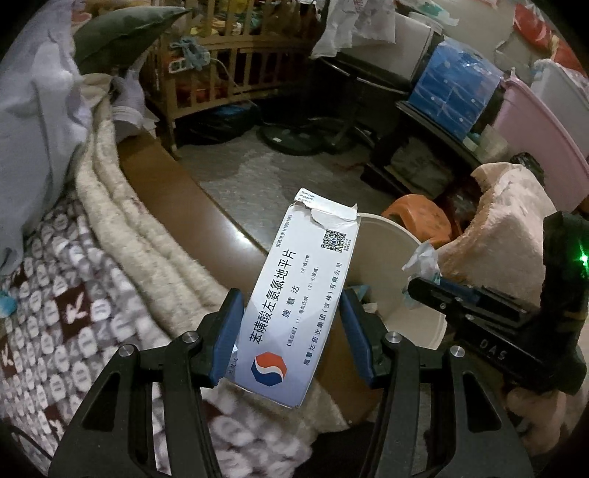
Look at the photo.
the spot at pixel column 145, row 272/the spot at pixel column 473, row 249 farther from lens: spot at pixel column 473, row 249
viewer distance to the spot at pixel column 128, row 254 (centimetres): 14.2
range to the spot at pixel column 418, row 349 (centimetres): 6.6
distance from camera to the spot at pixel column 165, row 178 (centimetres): 23.8
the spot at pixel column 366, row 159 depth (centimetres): 116.1
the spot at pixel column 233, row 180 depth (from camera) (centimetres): 87.5
